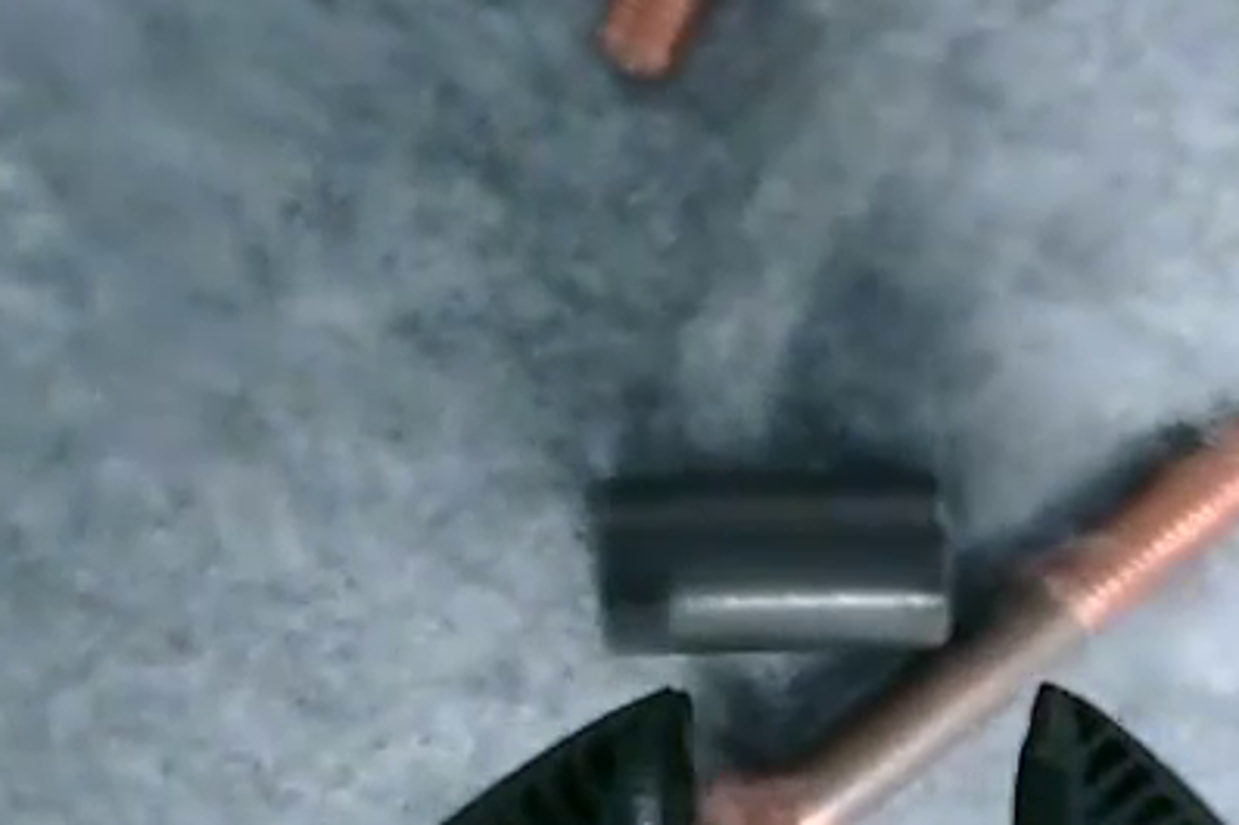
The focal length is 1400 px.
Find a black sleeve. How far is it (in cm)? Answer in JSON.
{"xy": [773, 565], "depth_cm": 13.1}
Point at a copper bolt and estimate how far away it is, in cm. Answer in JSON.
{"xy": [1019, 639], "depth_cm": 13.9}
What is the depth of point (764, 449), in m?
0.141
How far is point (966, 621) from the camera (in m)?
0.144
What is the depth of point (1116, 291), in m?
0.140
